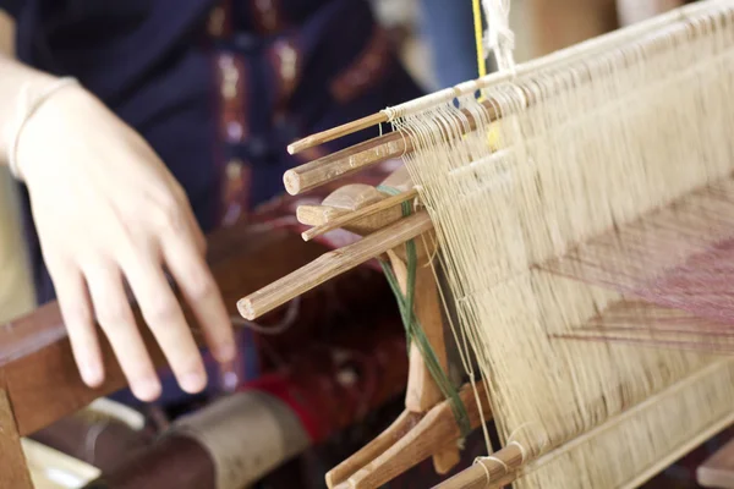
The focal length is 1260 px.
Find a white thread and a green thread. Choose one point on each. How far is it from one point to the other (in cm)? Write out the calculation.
White thread: at (27, 115), depth ≈ 74.8 cm
Green thread: at (418, 330), depth ≈ 69.8 cm
Offset across the image ≈ 26.2 cm
Depth offset = 74.8 − 69.8 = 5.0 cm
Distance = √(offset across the image² + depth offset²) = √(26.2² + 5.0²) = 26.7 cm
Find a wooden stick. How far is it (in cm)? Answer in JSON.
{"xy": [361, 157], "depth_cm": 63.5}
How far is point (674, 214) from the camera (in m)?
0.783
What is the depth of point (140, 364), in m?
0.718
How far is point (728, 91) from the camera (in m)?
0.819
